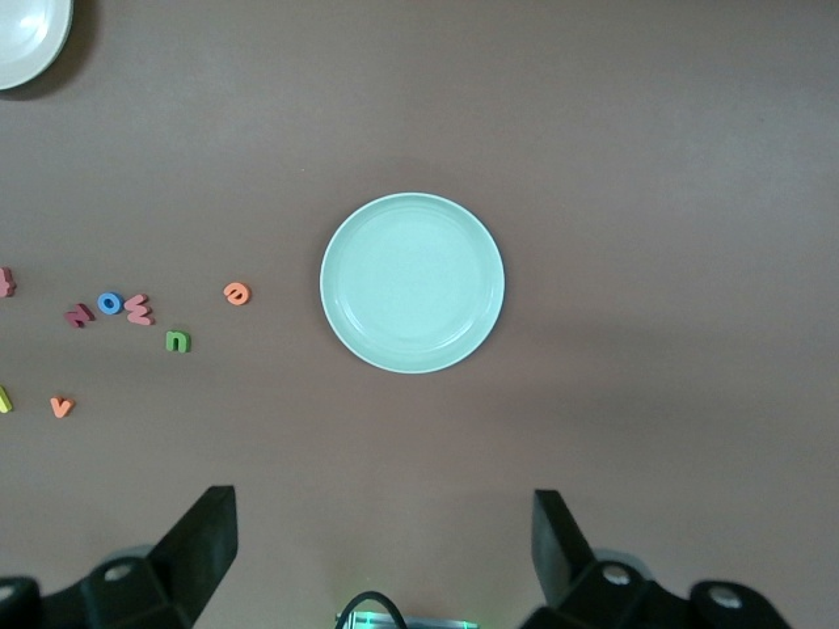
How far sideways must you move the gripper to be aligned with the blue plate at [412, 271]?
Answer: right by 0.3 cm
How far ahead of the fingertips, in the direction they point, is the blue plate?
1. 19.2 cm
2. 41.1 cm
Answer: 2.
How far above or below the gripper's pointing line does the blue plate sit in the in-hand camera?
1. down by 6.2 cm
2. up by 6.2 cm
Answer: 2.
